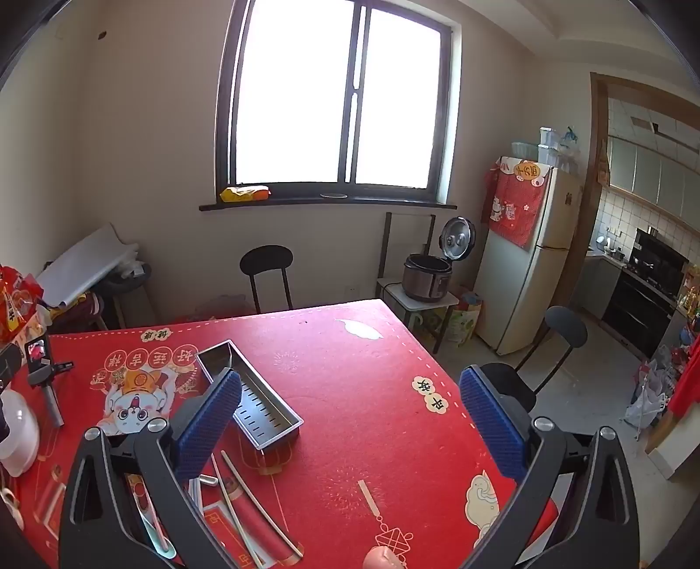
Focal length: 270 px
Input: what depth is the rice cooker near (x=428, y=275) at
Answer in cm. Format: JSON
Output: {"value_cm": 141.9}
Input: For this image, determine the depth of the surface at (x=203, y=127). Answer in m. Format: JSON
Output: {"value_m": 0.991}
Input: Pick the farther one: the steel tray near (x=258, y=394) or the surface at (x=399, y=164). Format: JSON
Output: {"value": "surface at (x=399, y=164)"}
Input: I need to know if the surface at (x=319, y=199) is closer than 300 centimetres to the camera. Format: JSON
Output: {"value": true}
